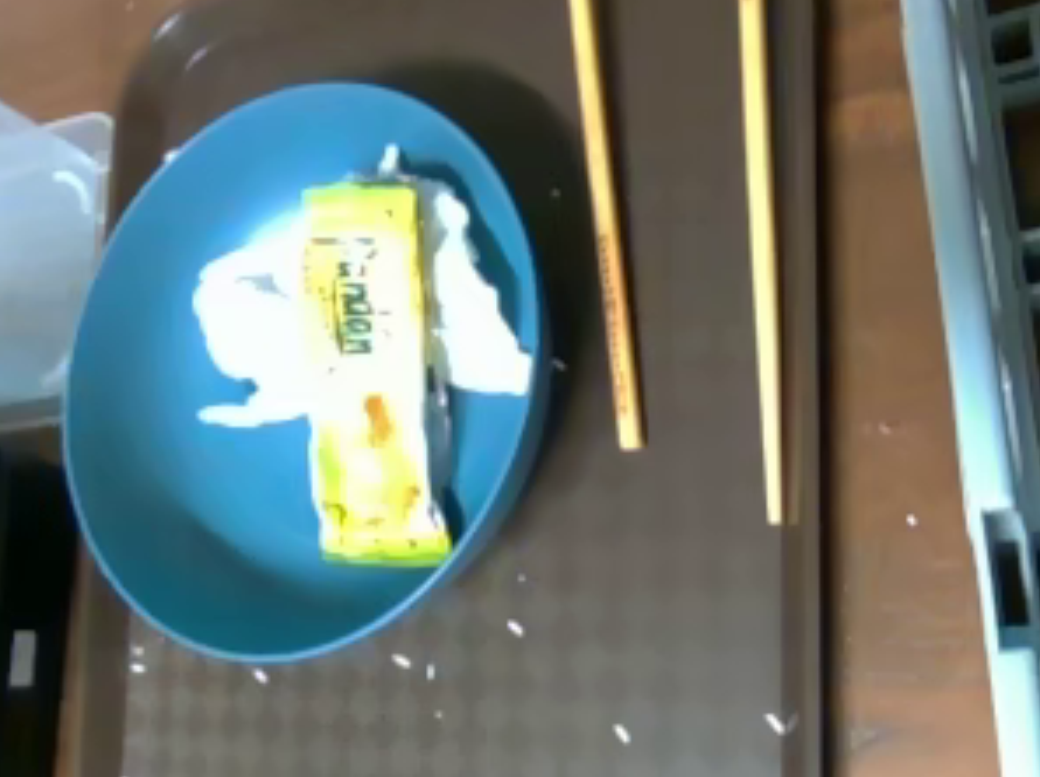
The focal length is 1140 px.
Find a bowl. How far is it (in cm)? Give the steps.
Location: (197, 509)
Edges: (306, 85), (306, 656)
Span in pixels = 656 - 85 = 571 px
Actual span: about 20.5 cm
Distance from the camera = focal length * actual span / span in pixels = 1140 * 20.5 / 571 = 40.9 cm
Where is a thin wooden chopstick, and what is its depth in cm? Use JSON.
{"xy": [607, 281], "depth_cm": 38.3}
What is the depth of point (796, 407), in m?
0.352
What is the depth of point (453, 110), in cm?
42.5
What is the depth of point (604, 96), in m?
0.391
